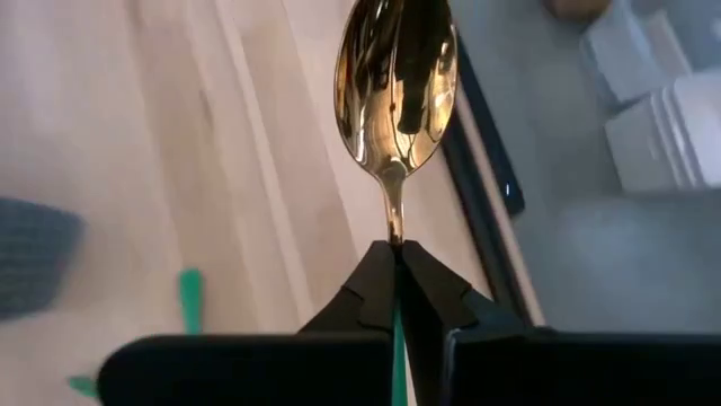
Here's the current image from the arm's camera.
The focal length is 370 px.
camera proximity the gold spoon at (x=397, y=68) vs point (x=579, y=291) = The gold spoon at (x=397, y=68).
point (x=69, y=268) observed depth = 29.5 centimetres.
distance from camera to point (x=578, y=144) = 128.7 centimetres.
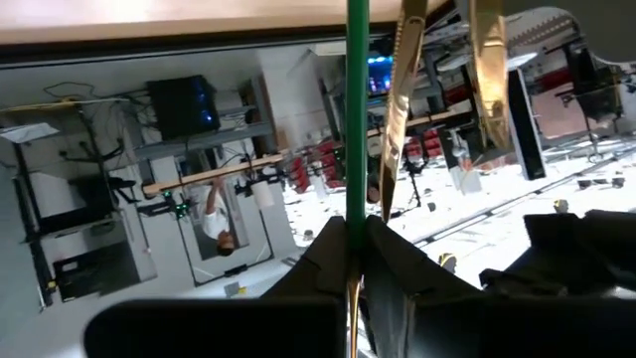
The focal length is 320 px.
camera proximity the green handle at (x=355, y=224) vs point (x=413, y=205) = The green handle at (x=355, y=224).
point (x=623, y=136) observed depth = 405.5 centimetres.
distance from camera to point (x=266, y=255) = 389.9 centimetres.
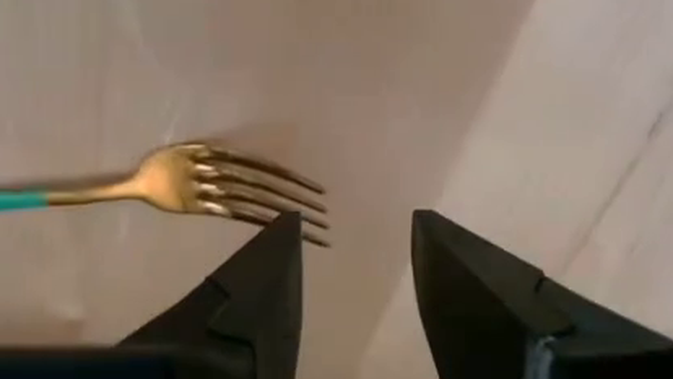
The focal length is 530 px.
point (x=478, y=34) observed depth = 12.7 centimetres.
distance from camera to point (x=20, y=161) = 14.1 centimetres.
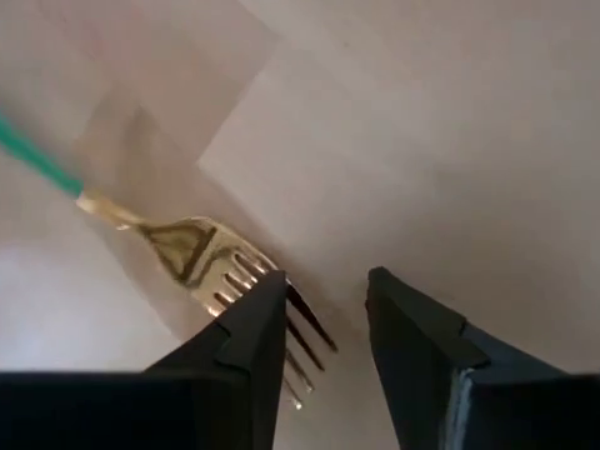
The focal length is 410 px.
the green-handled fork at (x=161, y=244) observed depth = 13.4 centimetres.
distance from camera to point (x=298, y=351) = 11.9 centimetres.
